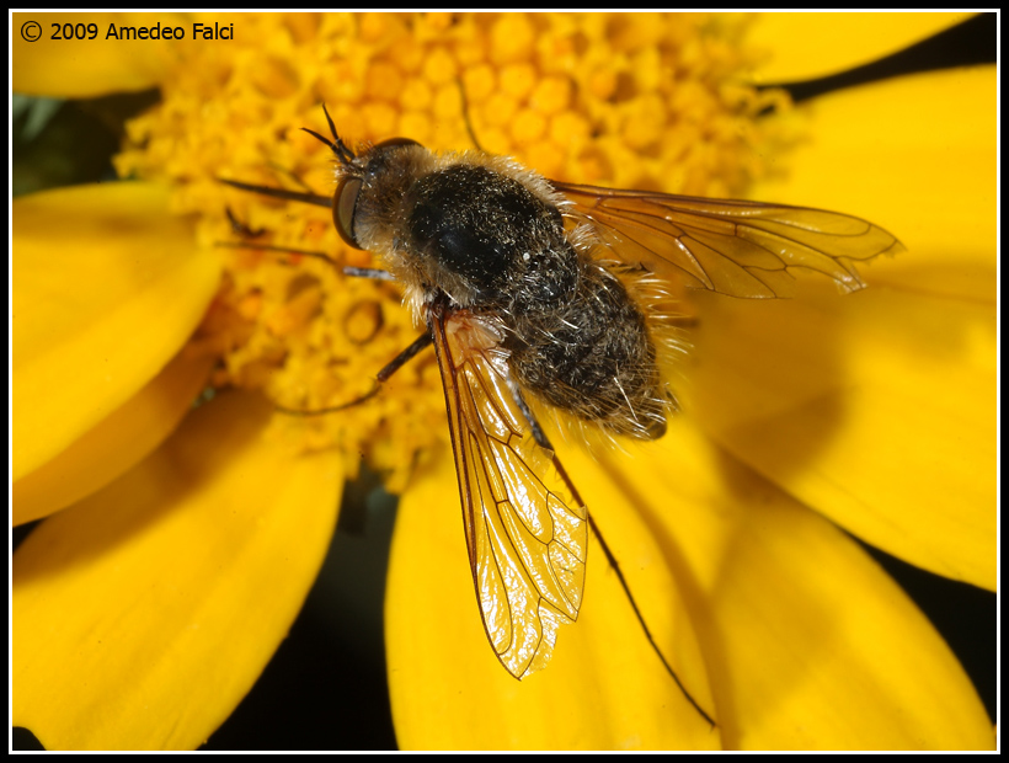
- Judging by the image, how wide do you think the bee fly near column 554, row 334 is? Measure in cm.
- Approximately 1.0 centimetres
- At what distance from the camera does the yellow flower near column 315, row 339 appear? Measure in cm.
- Approximately 3.7 centimetres
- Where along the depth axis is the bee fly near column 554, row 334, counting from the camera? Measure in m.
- Approximately 0.033 metres
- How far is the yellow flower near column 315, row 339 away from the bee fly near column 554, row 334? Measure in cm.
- Approximately 0.7 centimetres
